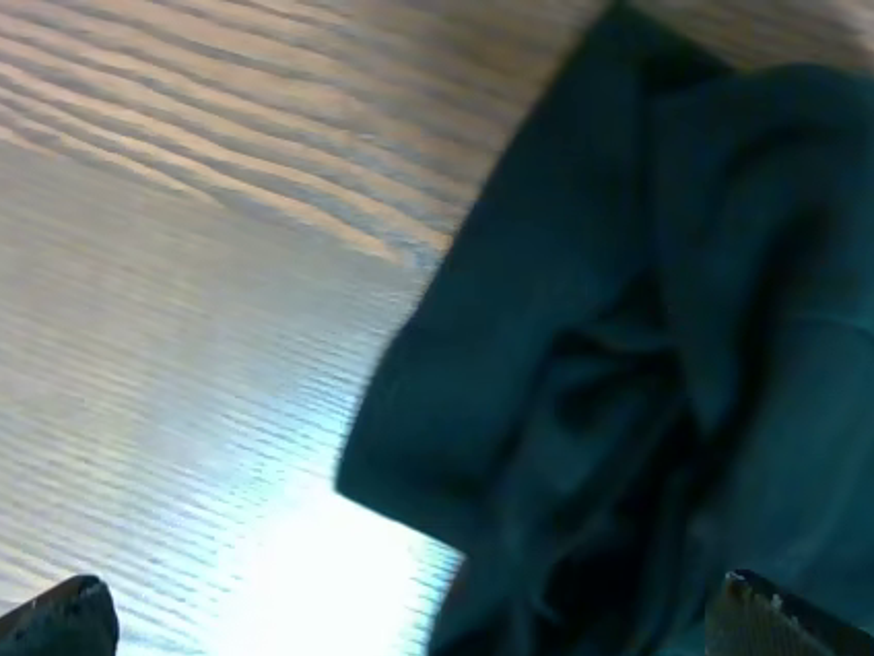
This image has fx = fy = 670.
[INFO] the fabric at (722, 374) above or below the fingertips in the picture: Above.
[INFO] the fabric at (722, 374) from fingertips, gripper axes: 107 mm to the right, 30 mm down, 137 mm forward.
